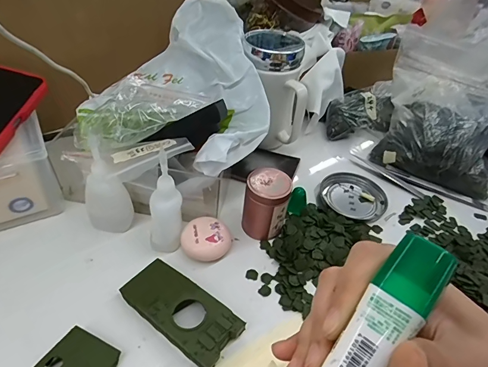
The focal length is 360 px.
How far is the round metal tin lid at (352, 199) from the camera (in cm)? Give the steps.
Edges: (322, 180), (385, 212)
Physical size: about 8.6 cm
Size in the image = sqrt((385 - 322)^2 + (212 - 180)^2) = 71 px
Distance from the camera = focal length * physical size / size in the image = 360 * 8.6 / 71 = 43.6 cm
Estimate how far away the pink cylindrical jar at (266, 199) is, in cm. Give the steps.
Edges: (272, 167), (258, 240)
Physical size: about 7.6 cm
Size in the image = sqrt((272 - 258)^2 + (240 - 167)^2) = 74 px
Distance from the camera = focal length * physical size / size in the image = 360 * 7.6 / 74 = 37.0 cm
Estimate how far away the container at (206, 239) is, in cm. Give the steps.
Edges: (180, 240), (231, 240)
Physical size: about 5.1 cm
Size in the image = 231 - 180 = 51 px
Distance from the camera = focal length * physical size / size in the image = 360 * 5.1 / 51 = 36.0 cm
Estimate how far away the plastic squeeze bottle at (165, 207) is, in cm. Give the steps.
Edges: (164, 150), (164, 252)
Physical size: about 9.4 cm
Size in the image = 252 - 150 = 102 px
Distance from the camera = focal length * physical size / size in the image = 360 * 9.4 / 102 = 33.2 cm
